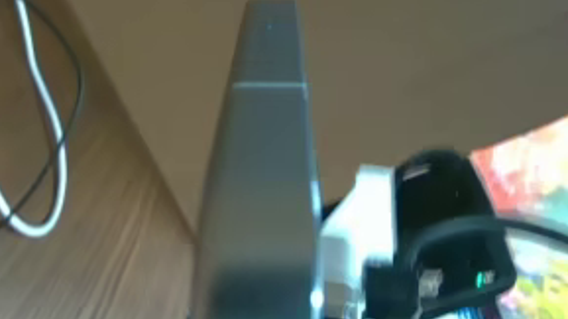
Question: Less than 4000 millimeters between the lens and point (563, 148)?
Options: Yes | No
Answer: Yes

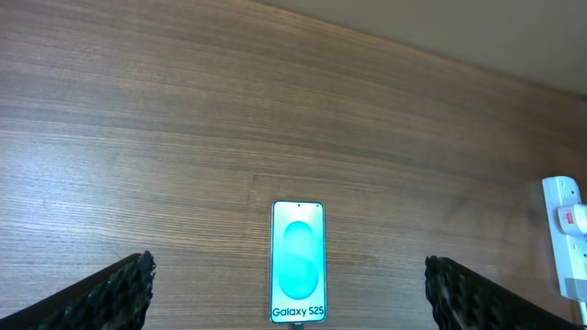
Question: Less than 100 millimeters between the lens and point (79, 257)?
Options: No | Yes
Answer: No

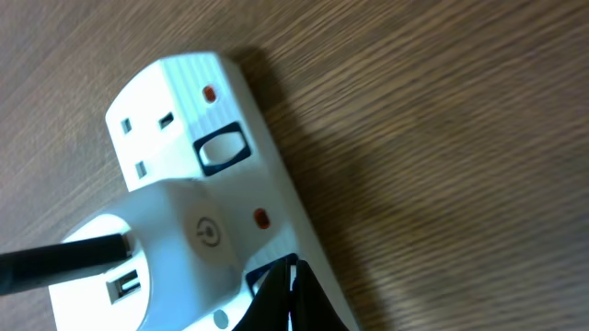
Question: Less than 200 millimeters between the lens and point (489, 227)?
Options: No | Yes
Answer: Yes

